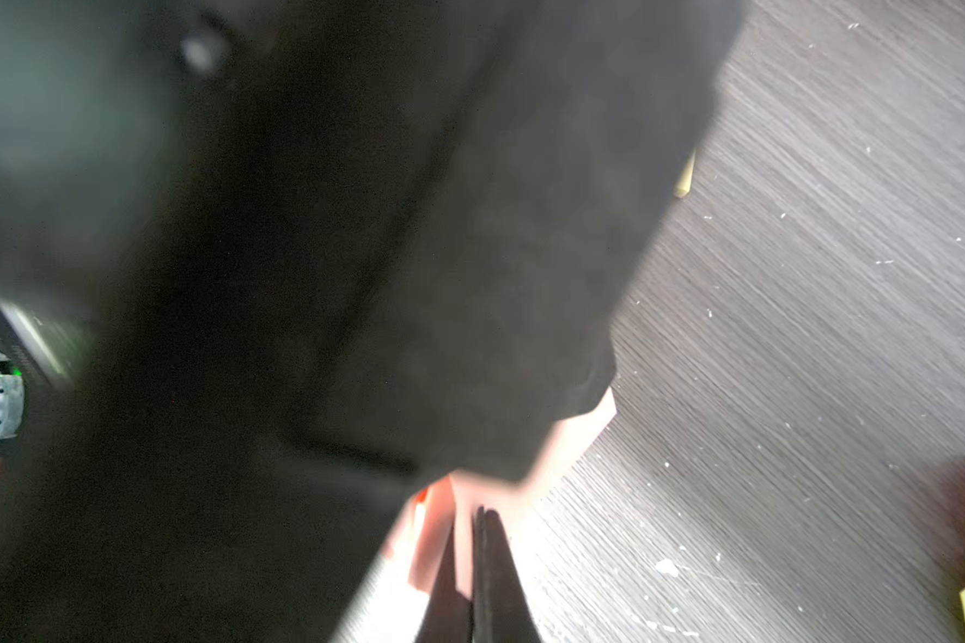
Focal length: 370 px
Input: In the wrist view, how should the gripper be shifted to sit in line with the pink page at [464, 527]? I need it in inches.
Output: left by 0.2 inches, then up by 0.5 inches
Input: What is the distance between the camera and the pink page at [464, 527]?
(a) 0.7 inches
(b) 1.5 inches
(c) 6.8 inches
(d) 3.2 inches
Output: d
